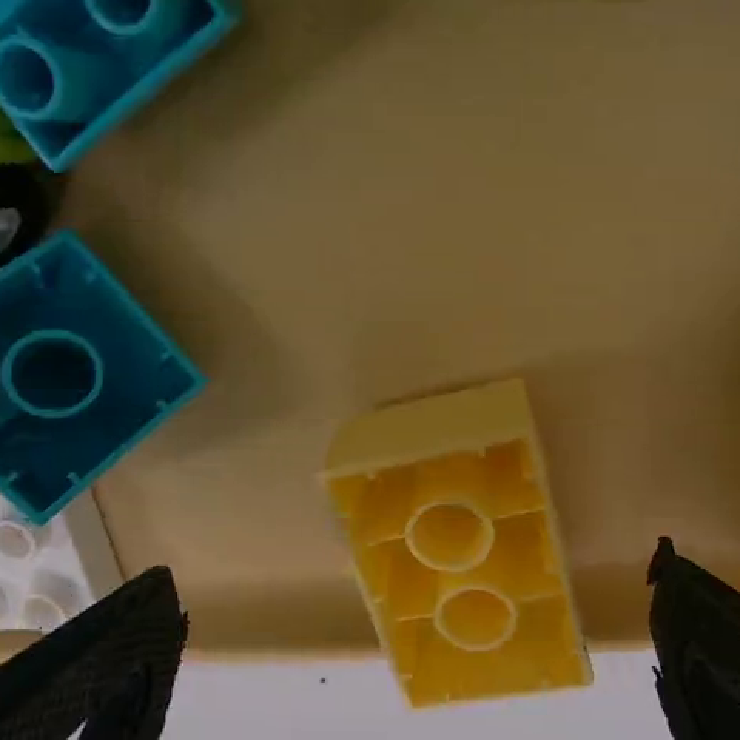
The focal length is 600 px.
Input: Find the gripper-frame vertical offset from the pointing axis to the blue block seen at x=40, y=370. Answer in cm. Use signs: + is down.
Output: -3.4
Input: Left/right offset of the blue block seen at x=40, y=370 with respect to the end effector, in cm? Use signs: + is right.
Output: -5.7
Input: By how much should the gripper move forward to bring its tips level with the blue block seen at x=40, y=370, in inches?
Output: 0.5
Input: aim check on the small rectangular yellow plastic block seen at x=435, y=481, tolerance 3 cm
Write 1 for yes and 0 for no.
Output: 1
